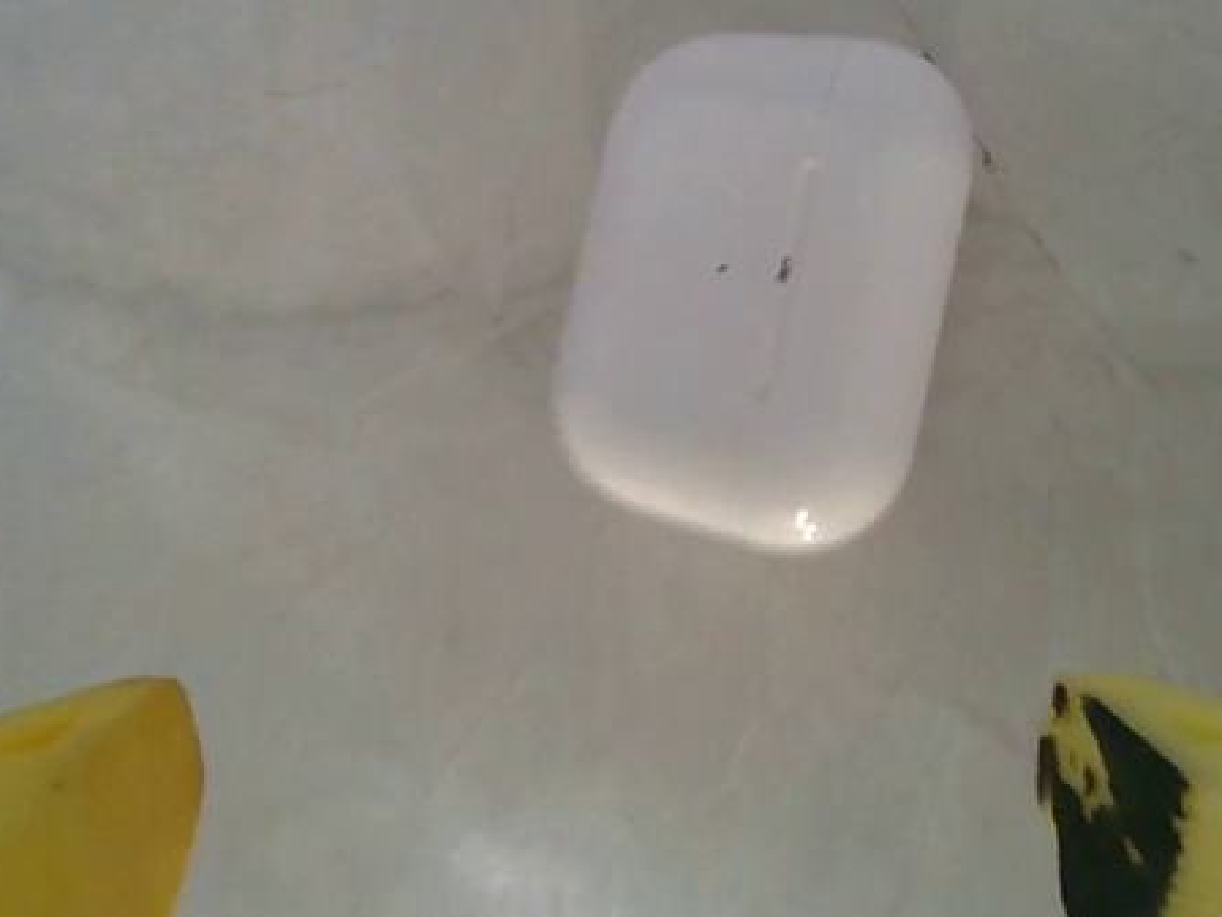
the white charging case width (real)	44 mm
depth reading for the white charging case	121 mm
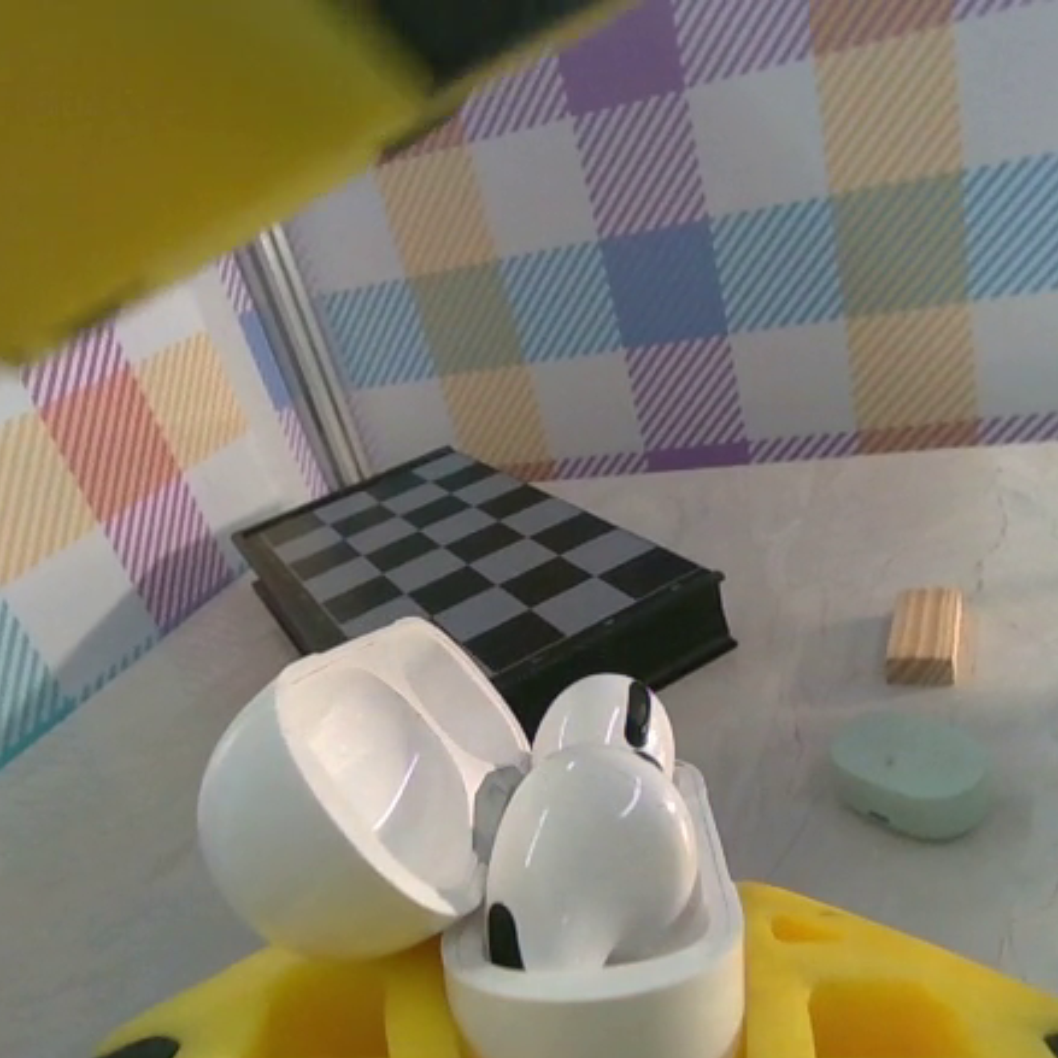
depth reading for the closed mint green case at (907, 777)	339 mm
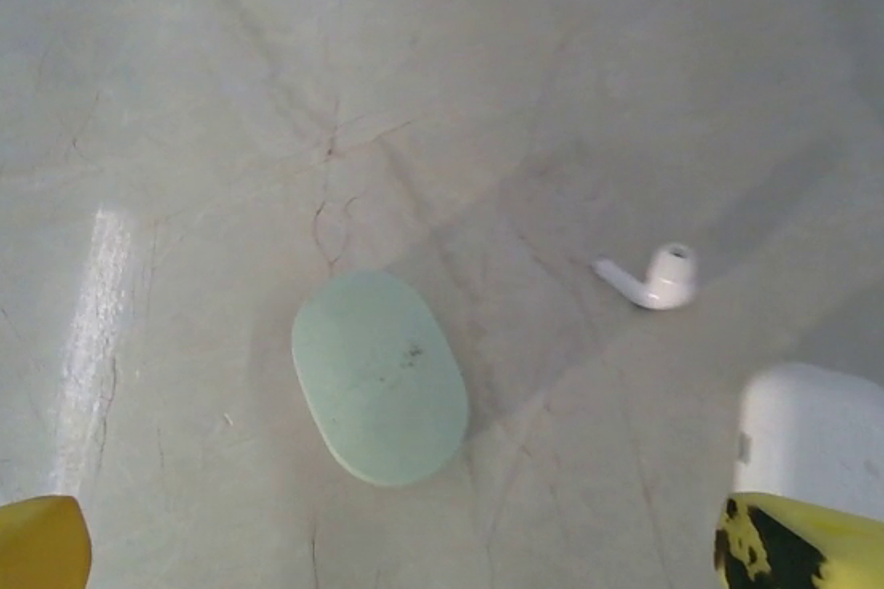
depth reading for the white earbud	196 mm
